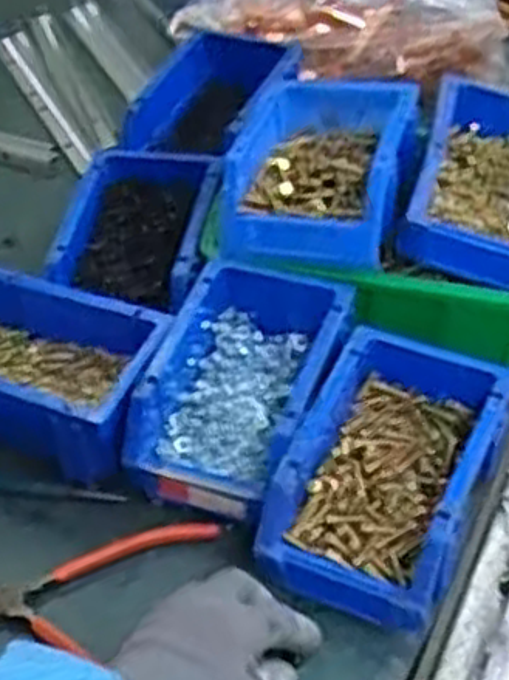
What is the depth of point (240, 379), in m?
0.631
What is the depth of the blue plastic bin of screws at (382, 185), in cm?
71.1
